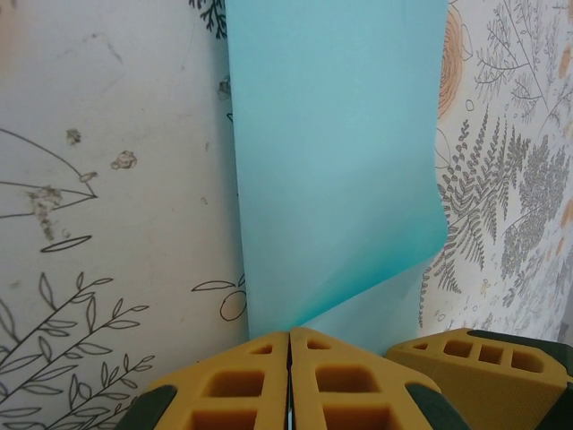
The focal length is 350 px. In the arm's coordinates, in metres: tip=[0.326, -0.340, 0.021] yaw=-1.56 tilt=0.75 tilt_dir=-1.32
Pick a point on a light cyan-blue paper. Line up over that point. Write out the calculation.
Light cyan-blue paper: at (335, 78)
Where the gripper would land: (269, 332)
Offset right in the picture ≈ 0.026 m
Offset up in the picture ≈ 0.068 m
Picture right, in the arm's axes = (cos(yaw), sin(yaw)) = (cos(-1.56), sin(-1.56)) = (0.011, -1.000)
Picture up, in the arm's axes = (-sin(yaw), cos(yaw)) = (1.000, 0.011)
Move = offset right * picture right + offset up * picture up = 0.026 * (0.011, -1.000) + 0.068 * (1.000, 0.011) = (0.068, -0.025) m
Target = tip + move = (0.326, -0.340) + (0.068, -0.025) = (0.394, -0.365) m
Length of the move = sqrt(0.068^2 + (-0.025)^2) = 0.072 m
Lined up to begin with (within 0.02 m)? 0.072 >= 0.02, so no
